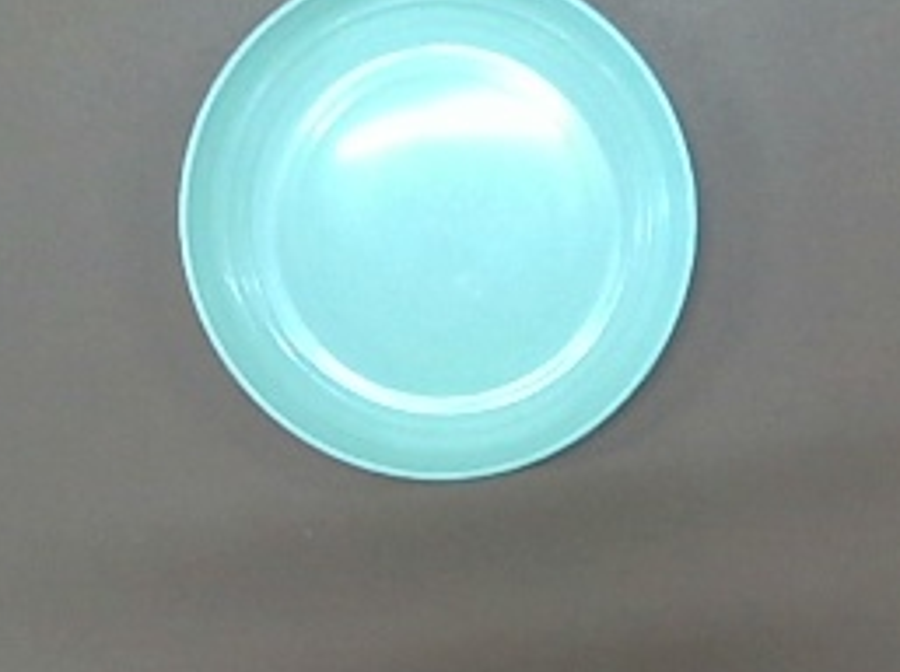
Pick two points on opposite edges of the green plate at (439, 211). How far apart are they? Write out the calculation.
Actual size: about 19.8 cm
Edges: (180, 217), (695, 217)
Size in pixels = 695 - 180 = 515 px
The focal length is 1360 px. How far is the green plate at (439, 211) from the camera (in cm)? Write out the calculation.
Depth = focal length * actual size / size in pixels = 1360 * 19.8 / 515 = 52.3 cm
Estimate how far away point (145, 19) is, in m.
0.532
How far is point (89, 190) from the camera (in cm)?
54.5
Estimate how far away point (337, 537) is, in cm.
56.9
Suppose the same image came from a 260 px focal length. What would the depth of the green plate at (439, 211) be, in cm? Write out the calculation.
Depth = focal length * actual size / size in pixels = 260 * 19.8 / 515 = 10.0 cm
